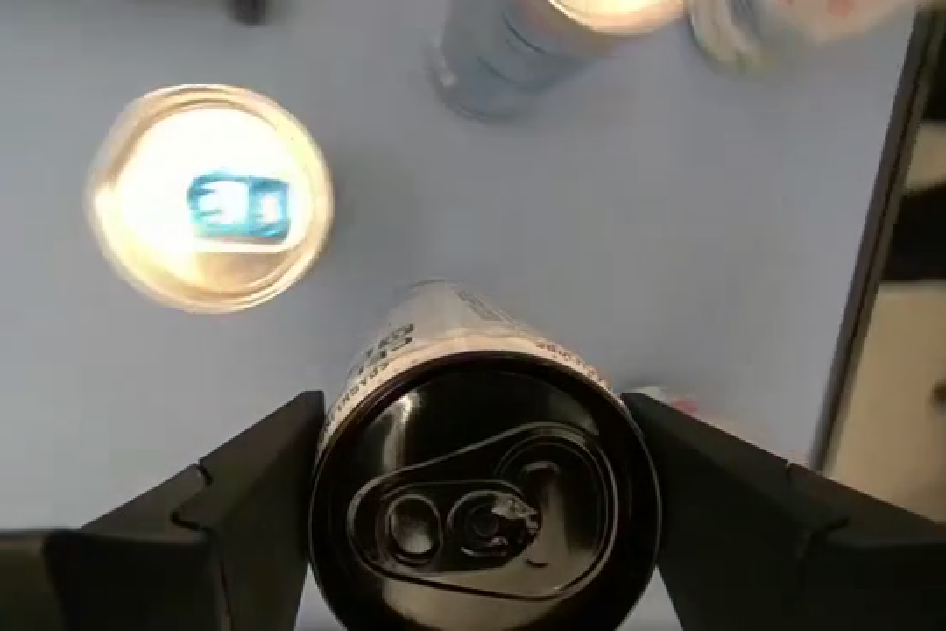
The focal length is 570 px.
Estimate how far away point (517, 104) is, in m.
0.235
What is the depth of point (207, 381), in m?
0.262
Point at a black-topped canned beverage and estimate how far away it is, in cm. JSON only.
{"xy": [489, 509], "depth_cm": 8.5}
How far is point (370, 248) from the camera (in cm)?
26.5
